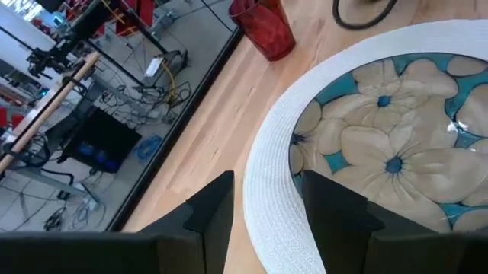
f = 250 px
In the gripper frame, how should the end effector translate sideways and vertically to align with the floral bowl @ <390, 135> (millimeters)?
Right: 143 millimetres, down: 29 millimetres.
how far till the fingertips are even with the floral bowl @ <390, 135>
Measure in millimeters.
Around 150 millimetres.
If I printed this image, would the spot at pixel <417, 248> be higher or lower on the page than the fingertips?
Lower.
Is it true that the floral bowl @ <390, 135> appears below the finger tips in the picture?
No.
